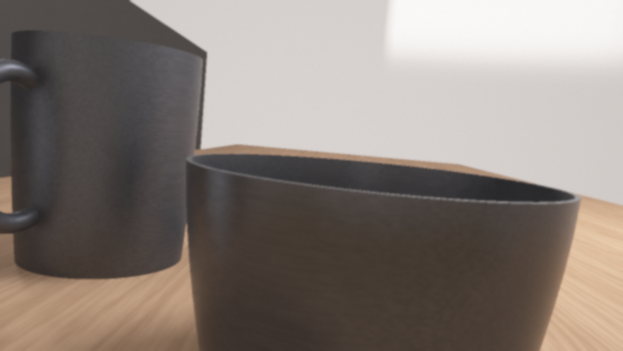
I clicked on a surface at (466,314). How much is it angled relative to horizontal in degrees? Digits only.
83
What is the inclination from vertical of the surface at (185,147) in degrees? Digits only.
2
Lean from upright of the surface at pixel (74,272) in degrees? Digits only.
4
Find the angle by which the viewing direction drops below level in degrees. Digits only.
5
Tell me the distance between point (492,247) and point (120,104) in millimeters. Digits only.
192
